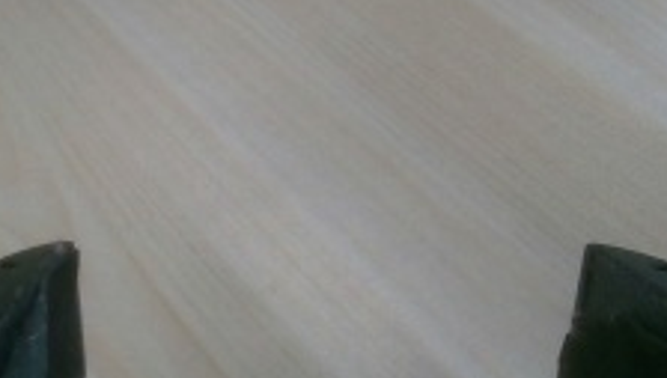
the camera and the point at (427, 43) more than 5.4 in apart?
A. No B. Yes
B.
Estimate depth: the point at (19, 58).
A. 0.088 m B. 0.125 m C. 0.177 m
C.
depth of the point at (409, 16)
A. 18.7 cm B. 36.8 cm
A.
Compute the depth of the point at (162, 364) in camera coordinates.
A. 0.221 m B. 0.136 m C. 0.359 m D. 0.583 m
B.
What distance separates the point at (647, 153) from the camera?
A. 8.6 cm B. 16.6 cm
B.
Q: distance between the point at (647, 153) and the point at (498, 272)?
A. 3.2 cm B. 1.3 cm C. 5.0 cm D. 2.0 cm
C.
